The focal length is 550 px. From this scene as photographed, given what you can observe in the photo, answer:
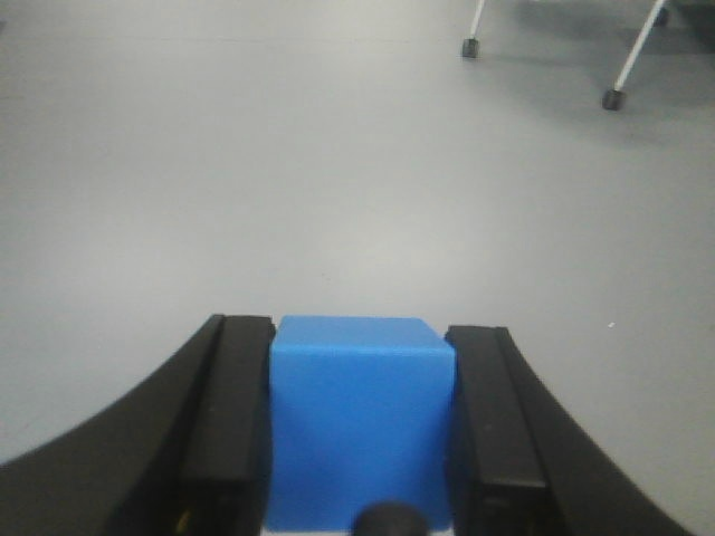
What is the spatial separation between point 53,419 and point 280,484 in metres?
1.074

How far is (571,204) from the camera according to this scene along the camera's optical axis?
1425 mm

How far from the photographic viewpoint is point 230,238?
4.318 ft

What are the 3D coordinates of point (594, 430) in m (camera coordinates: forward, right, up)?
(1.098, 0.493, -0.366)

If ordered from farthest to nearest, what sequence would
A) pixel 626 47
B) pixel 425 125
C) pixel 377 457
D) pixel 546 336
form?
pixel 626 47, pixel 425 125, pixel 546 336, pixel 377 457

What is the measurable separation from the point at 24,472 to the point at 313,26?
6.122 feet

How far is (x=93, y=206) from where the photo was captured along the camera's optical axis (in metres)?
1.348

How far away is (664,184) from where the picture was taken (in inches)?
58.01

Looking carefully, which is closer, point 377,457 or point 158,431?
point 158,431

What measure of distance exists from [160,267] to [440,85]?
97.1 centimetres

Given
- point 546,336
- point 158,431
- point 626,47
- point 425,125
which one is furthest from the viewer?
point 626,47

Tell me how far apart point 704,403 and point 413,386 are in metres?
1.263

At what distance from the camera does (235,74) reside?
1.642 m

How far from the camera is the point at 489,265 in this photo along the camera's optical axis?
4.300ft

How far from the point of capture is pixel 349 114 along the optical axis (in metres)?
1.572

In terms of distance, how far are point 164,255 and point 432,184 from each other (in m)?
0.690

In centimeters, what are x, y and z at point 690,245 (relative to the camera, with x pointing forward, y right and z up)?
(136.3, 84.7, 0.0)

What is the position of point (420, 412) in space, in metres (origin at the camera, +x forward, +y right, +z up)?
(0.143, 0.020, -0.043)

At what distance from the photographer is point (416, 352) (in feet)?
0.419

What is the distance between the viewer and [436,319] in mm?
1221

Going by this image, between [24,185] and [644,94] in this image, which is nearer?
[24,185]

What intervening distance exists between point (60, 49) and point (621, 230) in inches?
65.94

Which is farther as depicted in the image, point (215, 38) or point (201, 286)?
point (215, 38)
